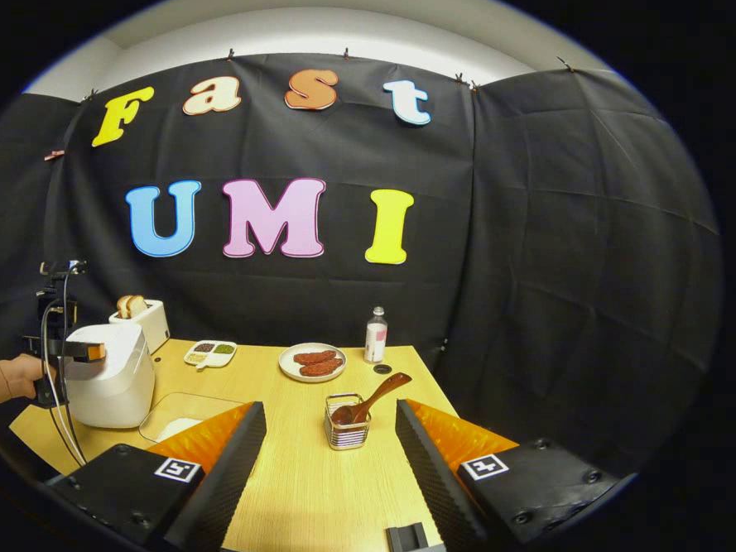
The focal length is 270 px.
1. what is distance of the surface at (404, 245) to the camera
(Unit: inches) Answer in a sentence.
Measured from the camera, the surface at (404, 245) is 38.5 in away.
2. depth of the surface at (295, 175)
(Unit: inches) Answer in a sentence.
Measured from the camera, the surface at (295, 175) is 32.5 in away.
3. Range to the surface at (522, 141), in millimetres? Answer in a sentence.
The camera sees the surface at (522, 141) at a depth of 777 mm.
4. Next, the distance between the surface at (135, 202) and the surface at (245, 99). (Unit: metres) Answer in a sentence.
As the crow flies, the surface at (135, 202) to the surface at (245, 99) is 0.612 m.
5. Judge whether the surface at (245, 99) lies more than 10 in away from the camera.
yes
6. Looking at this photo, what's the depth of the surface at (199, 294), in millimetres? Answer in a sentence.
From the viewpoint of this photo, the surface at (199, 294) is 832 mm away.
